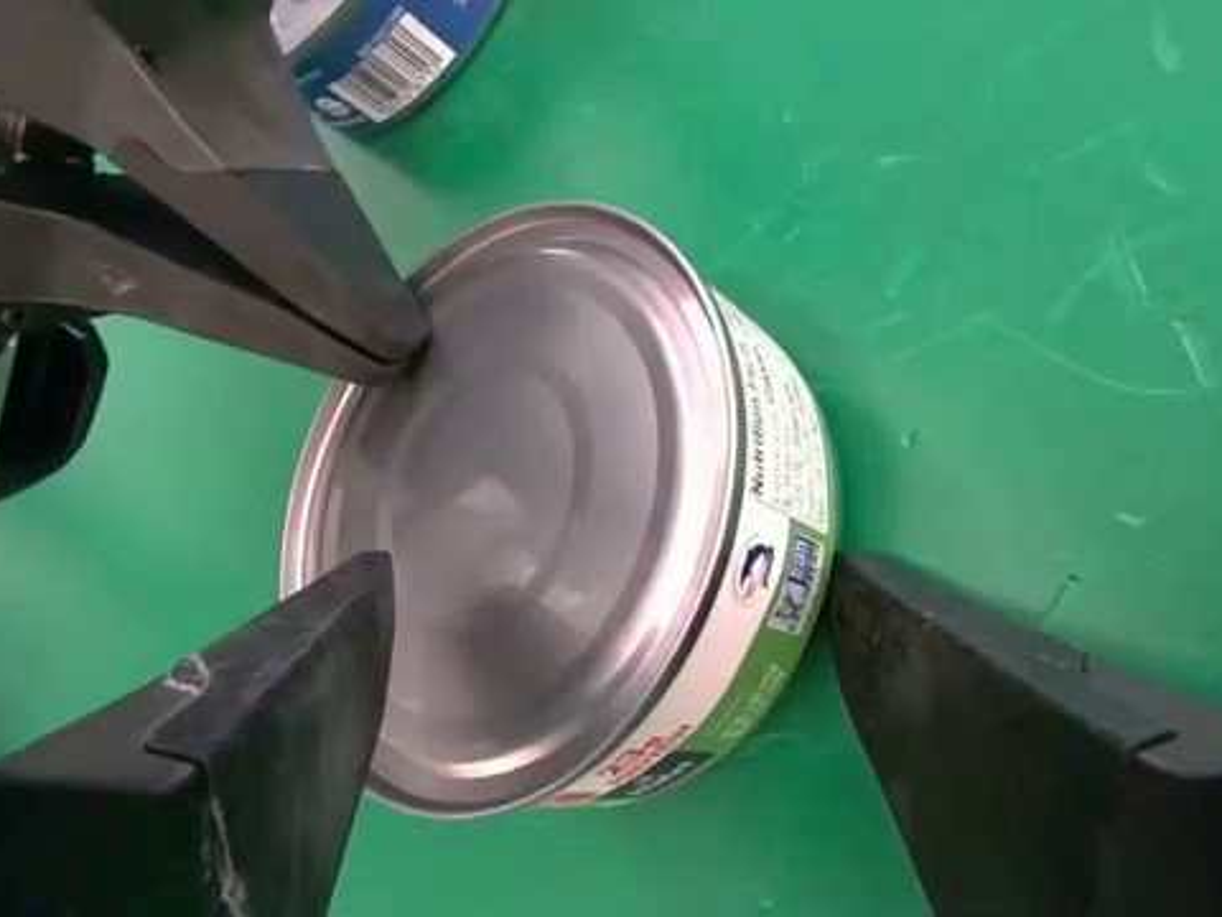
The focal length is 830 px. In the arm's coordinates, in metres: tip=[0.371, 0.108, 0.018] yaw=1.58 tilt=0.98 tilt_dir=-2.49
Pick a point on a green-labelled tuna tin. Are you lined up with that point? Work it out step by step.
Green-labelled tuna tin: pixel (586, 480)
Going straight down, the gripper lands at: (631, 594)
Gap right in the picture ≈ 0.000 m
Gap up in the picture ≈ 0.013 m
Picture right, in the arm's axes = (cos(yaw), sin(yaw)) = (cos(1.58), sin(1.58)) = (-0.009, 1.000)
Picture up, in the arm's axes = (-sin(yaw), cos(yaw)) = (-1.000, -0.009)
Move = gap right * picture right + gap up * picture up = 0.000 * (-0.009, 1.000) + 0.013 * (-1.000, -0.009) = (-0.013, 0.000) m
Goal = tip + move = (0.371, 0.108) + (-0.013, 0.000) = (0.358, 0.108) m
Length of the move = sqrt((-0.013)^2 + 0.000^2) = 0.013 m
Lined up (within 0.02 m)? 0.013 < 0.02, so yes
